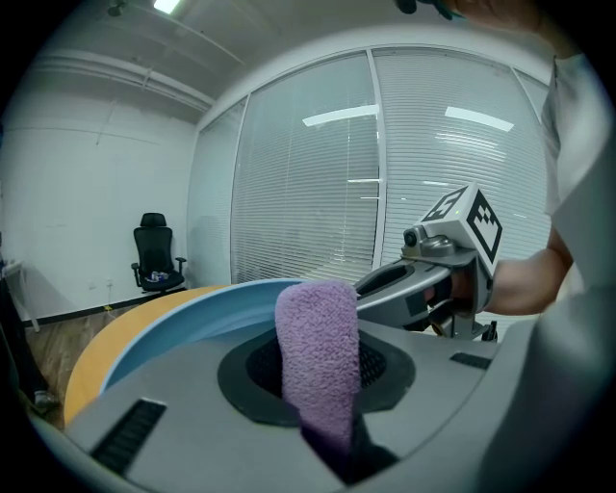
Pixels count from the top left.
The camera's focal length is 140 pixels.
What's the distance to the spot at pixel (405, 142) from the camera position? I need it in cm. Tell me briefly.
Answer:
Maybe 56.5cm.
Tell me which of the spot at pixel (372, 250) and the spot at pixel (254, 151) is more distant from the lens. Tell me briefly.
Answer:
The spot at pixel (254, 151) is more distant.
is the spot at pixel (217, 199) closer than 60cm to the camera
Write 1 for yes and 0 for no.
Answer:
0
